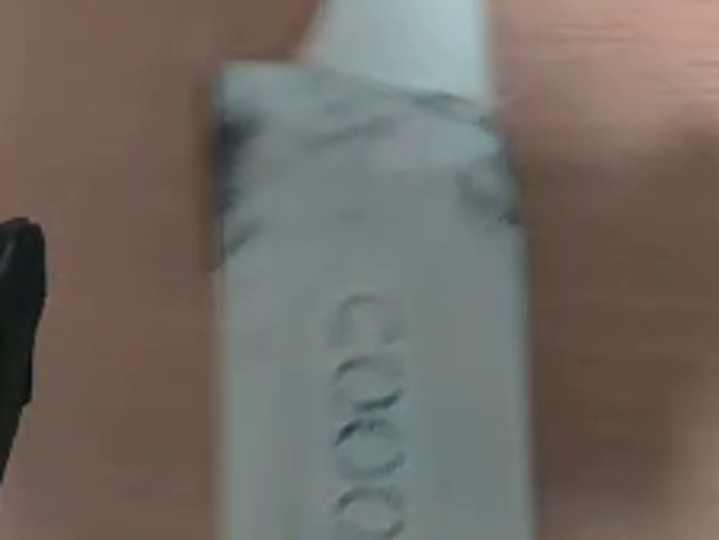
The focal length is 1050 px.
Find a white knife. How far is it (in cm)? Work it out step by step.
Position in the image: (369, 234)
Endpoints: (218, 274), (522, 265)
Span in pixels = √((522 - 218)² + (274 - 265)²) = 304 px
Real span ≈ 5.2 cm
Depth = focal length · real span / span in pixels = 1050 · 5.2 / 304 = 18.0 cm
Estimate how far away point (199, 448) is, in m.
0.179
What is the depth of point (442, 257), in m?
0.177
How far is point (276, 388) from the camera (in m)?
0.170
